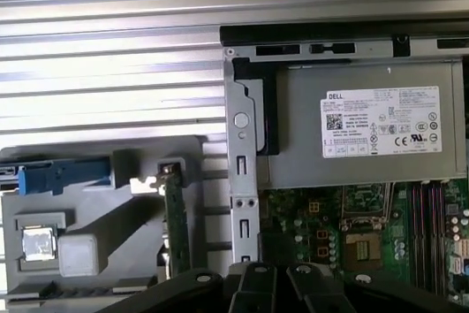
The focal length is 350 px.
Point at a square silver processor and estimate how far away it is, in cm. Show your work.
Pixel: (38, 240)
Edges: (39, 226), (39, 261)
Span in the image = 261 − 226 = 35 px
True span ≈ 3.6 cm
Distance = focal length × true span / span in the image = 350 × 3.6 / 35 = 36.0 cm
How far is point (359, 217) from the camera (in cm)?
36.4
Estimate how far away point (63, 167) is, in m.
0.26
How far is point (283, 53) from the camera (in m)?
0.21
